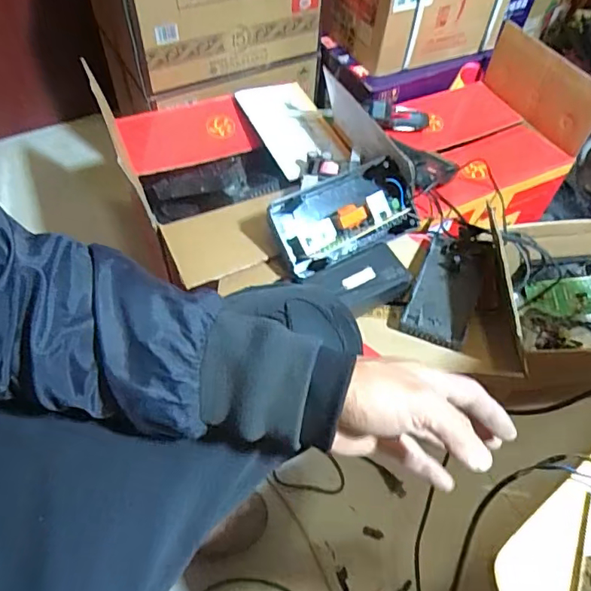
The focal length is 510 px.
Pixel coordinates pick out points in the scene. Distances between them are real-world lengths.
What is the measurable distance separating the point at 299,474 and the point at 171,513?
513 millimetres

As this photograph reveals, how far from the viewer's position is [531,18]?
1.375 metres

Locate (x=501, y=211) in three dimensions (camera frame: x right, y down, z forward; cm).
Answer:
(39.0, -15.9, 94.8)

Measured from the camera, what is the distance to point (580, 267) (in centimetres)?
104.2

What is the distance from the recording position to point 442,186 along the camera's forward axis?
34.87 inches

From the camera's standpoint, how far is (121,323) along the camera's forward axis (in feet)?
1.122

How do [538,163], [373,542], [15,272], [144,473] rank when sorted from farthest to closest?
1. [538,163]
2. [373,542]
3. [144,473]
4. [15,272]

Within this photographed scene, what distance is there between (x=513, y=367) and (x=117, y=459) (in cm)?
51.7

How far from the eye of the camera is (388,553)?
0.824 m

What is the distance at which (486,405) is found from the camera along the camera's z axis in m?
0.397

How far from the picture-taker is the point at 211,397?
0.358 m

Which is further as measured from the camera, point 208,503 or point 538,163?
point 538,163

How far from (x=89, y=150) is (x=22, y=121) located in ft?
0.624

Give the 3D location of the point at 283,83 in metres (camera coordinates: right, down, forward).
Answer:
(-0.024, -0.427, 0.999)

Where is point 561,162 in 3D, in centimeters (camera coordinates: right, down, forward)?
(49.4, -24.7, 92.3)

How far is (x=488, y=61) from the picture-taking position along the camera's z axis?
1056mm

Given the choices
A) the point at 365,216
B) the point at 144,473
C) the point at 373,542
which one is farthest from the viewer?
the point at 373,542

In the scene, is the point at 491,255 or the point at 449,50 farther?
the point at 449,50

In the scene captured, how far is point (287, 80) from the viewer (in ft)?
3.411

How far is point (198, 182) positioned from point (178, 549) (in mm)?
641

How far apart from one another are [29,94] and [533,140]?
1153 millimetres

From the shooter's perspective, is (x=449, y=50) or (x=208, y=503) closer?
(x=208, y=503)

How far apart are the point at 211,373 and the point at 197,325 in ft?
0.111
